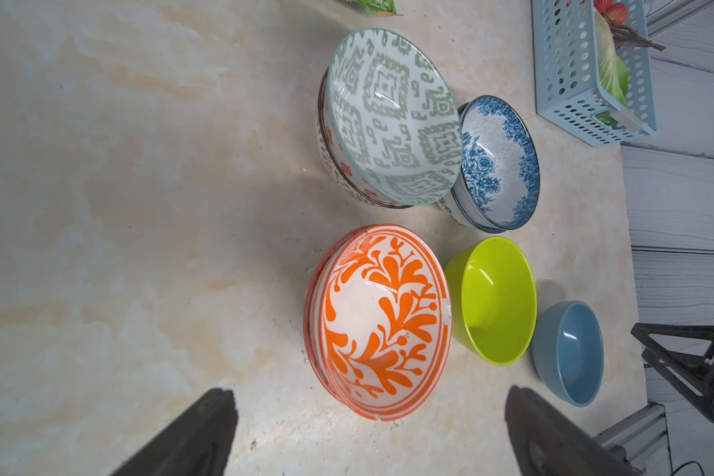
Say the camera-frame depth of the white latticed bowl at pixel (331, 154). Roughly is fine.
About 0.19 m
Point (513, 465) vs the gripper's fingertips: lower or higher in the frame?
Lower
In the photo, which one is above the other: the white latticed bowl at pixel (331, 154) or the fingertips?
The white latticed bowl at pixel (331, 154)
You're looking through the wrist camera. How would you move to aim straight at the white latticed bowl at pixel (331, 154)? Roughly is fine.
0.02 m to the left, 0.04 m up
